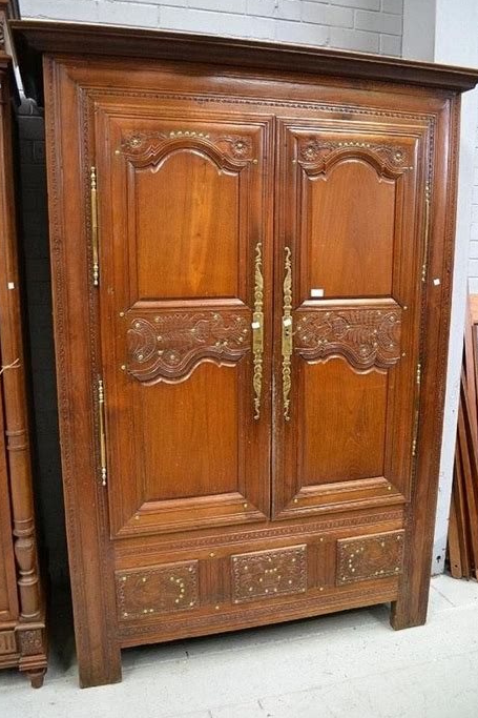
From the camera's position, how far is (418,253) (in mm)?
1828

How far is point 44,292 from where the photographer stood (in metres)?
2.16

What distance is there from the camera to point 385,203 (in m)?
1.78

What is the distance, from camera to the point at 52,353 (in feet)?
7.18

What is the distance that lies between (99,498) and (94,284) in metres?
0.66

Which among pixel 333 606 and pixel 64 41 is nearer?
pixel 64 41

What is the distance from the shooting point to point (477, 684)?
1.77 metres

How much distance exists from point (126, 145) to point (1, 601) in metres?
1.46

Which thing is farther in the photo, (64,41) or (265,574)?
(265,574)

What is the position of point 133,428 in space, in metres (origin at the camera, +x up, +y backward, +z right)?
(-0.22, -1.67, -0.33)

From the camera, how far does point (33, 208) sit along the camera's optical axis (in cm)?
211

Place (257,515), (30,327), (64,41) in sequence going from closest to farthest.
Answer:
(64,41), (257,515), (30,327)

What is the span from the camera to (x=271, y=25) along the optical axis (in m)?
2.24

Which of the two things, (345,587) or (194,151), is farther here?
(345,587)

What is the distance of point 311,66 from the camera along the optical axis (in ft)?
5.35

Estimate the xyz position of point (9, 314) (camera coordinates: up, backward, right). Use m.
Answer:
(0.13, -1.59, -0.68)

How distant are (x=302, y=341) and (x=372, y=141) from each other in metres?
0.68

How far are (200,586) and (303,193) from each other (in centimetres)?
133

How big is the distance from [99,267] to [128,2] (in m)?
1.22

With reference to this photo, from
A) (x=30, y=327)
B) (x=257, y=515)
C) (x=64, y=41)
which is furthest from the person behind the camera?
(x=30, y=327)

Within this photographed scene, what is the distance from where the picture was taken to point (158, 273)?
1620 millimetres

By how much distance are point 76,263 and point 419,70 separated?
1235 millimetres

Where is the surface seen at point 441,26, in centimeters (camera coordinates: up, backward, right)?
(131, -212, 80)
